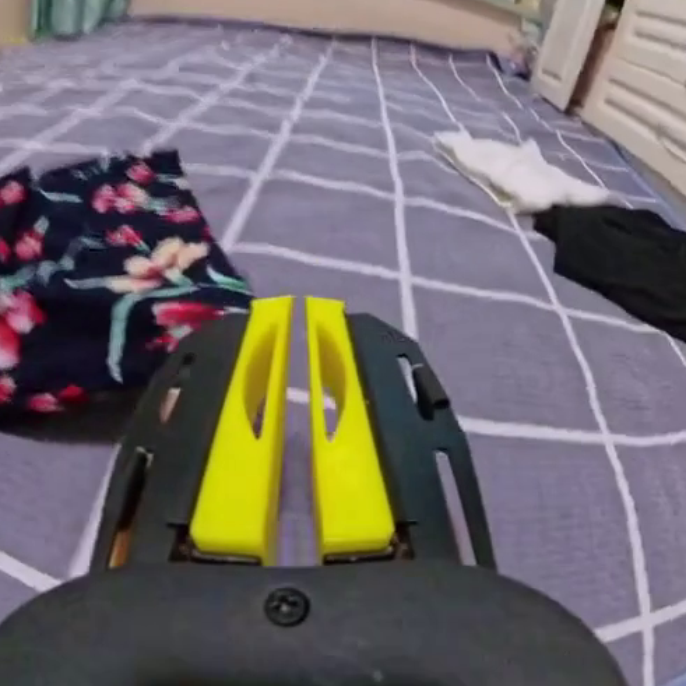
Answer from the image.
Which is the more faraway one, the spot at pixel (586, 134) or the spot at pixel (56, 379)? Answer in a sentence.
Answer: It's the spot at pixel (586, 134).
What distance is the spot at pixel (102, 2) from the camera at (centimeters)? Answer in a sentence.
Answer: The spot at pixel (102, 2) sits about 132.2 centimeters away.
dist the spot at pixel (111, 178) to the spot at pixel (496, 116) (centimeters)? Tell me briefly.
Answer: Looks like 119.1 centimeters.
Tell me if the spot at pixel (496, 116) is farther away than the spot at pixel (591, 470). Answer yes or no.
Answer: Yes
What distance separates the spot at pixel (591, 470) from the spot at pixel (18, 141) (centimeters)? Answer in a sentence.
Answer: The distance is about 106.8 centimeters.
